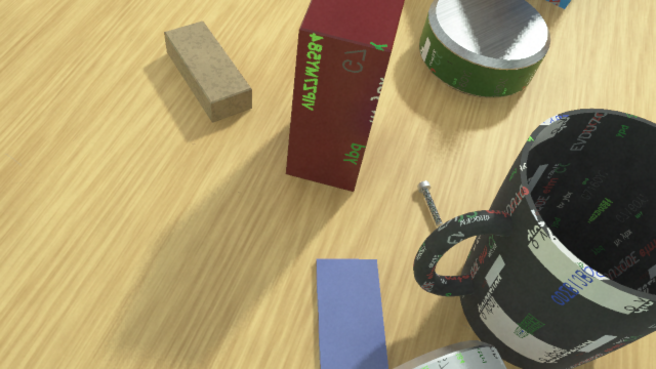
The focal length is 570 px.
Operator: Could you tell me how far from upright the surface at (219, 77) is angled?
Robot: 90°.
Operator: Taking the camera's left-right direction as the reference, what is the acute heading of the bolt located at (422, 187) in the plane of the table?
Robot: 75°.
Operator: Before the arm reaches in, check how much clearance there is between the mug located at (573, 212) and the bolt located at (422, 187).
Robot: 2.1 centimeters.
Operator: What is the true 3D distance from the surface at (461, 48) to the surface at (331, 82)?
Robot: 13.6 centimeters.
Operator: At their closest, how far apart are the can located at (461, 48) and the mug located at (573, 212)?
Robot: 10.3 centimeters.
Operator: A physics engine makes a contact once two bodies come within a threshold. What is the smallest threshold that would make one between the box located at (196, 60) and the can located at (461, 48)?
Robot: 12.7 centimeters.
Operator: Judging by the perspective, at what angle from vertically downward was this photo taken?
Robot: 36°.
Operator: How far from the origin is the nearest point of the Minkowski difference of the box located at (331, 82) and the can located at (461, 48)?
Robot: 6.1 centimeters.
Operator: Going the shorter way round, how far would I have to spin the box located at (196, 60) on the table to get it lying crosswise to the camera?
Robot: 58°.
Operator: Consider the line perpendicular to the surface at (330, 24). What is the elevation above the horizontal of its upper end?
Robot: 90°.
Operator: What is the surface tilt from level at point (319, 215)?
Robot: 0°.
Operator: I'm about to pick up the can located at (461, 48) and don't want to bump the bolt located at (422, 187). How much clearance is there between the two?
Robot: 8.4 centimeters.
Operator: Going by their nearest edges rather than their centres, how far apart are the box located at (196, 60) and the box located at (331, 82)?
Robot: 3.4 centimeters.
